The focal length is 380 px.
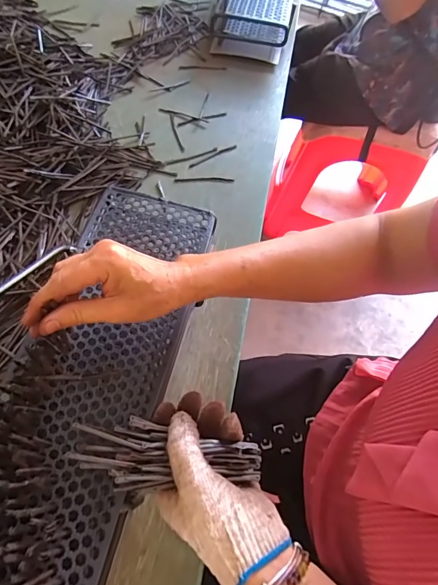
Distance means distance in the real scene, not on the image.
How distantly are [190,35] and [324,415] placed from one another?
2.558ft

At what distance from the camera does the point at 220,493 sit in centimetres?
28.7

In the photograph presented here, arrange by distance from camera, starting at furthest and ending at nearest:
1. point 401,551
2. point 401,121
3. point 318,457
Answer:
point 401,121
point 318,457
point 401,551

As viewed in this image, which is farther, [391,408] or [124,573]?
[124,573]

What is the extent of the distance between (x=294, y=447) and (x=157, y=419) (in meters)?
0.195

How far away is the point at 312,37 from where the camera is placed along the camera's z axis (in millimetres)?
996

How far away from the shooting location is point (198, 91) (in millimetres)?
699

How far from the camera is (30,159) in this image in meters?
0.518

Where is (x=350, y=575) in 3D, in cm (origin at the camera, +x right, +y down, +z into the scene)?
(11.5, 24.9, 36.9)

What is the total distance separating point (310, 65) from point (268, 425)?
0.822m

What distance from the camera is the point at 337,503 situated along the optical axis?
15.40 inches

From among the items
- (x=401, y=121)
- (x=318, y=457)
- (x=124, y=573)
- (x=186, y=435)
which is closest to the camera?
(x=186, y=435)

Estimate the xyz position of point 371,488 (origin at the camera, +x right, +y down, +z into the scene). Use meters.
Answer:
(0.107, 0.137, 0.289)

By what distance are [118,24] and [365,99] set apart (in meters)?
0.584

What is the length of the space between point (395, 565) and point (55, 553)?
0.792 ft

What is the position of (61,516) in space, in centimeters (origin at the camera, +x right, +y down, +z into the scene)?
(-12.8, 17.8, 31.1)

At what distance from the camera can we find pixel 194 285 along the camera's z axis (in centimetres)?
32.1

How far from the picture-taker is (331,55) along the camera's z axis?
2.818ft

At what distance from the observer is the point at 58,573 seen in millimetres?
296

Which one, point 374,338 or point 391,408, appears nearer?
point 391,408

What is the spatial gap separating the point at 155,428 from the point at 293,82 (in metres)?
0.847

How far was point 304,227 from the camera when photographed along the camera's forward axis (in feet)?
4.065

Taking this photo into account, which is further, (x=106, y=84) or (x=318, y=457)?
(x=106, y=84)
